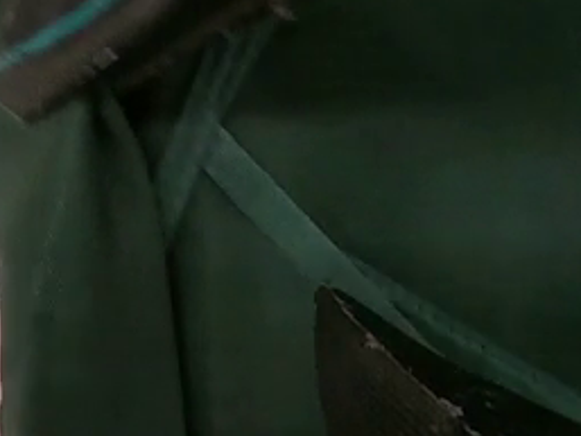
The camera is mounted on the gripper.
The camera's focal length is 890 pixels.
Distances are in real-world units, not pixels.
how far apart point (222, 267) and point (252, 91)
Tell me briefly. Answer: Roughly 3.6cm in a straight line.
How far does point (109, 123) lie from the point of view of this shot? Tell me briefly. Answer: About 16.5cm from the camera.
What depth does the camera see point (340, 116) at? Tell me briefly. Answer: Roughly 17.5cm from the viewpoint.
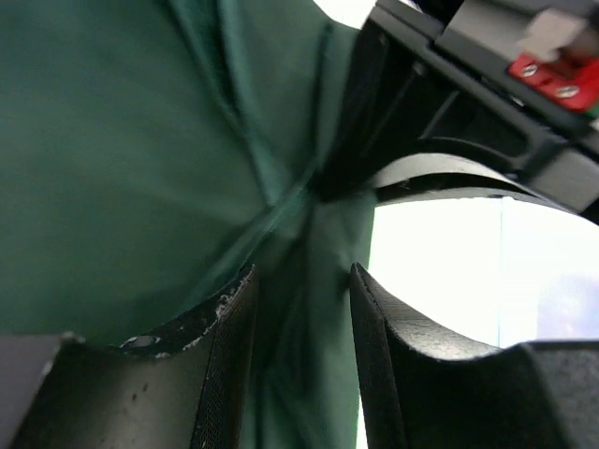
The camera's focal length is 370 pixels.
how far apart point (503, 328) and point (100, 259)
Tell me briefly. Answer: Roughly 29.1cm in a straight line.
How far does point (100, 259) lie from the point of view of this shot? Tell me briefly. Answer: About 12.2cm from the camera.
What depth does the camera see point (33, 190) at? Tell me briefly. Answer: Roughly 11.2cm from the viewpoint.
